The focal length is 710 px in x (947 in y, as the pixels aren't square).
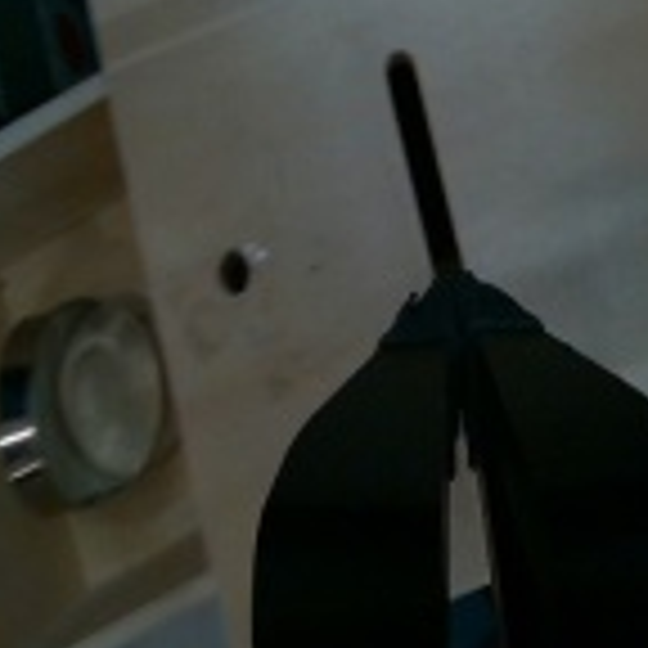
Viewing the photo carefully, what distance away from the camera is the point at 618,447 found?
0.078 m

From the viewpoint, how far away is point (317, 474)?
0.082 meters

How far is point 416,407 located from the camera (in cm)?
9.3

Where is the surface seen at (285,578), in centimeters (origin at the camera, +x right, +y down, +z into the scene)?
(-0.4, 1.9, 7.4)

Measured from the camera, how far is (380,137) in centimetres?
17.2

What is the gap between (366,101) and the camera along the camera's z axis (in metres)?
0.173

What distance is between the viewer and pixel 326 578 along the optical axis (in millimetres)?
73

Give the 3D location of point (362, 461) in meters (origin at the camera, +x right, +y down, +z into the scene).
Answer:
(0.005, 0.012, 0.083)

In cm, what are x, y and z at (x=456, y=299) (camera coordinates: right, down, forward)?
(2.4, -0.3, 12.8)

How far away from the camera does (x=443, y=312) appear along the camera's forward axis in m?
0.122

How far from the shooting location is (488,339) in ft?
0.361

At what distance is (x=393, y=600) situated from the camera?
7.2 cm
